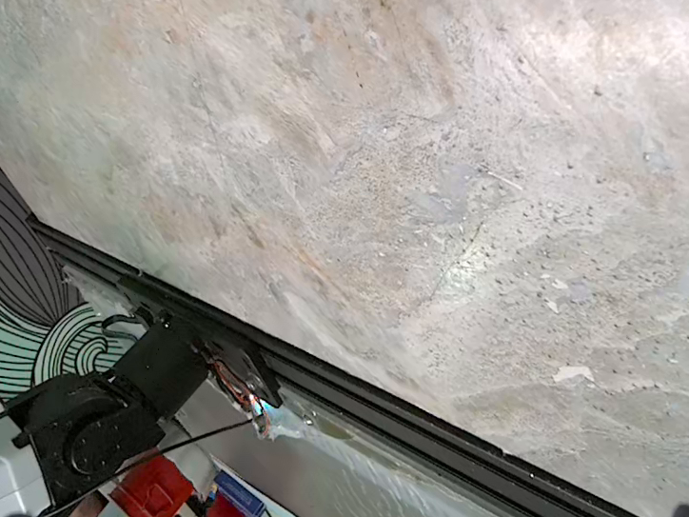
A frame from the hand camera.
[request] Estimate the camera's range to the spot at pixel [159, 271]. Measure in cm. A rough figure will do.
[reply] 49 cm or so.
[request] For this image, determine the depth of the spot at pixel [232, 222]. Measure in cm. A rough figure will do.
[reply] I'd say 34 cm.
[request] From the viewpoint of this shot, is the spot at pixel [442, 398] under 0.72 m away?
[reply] yes
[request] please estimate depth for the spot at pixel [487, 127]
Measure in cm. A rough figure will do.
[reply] Maybe 19 cm.
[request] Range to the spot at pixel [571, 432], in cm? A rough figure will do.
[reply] Depth: 28 cm.
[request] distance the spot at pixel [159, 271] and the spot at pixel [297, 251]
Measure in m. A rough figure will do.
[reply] Around 0.21 m, point to point.
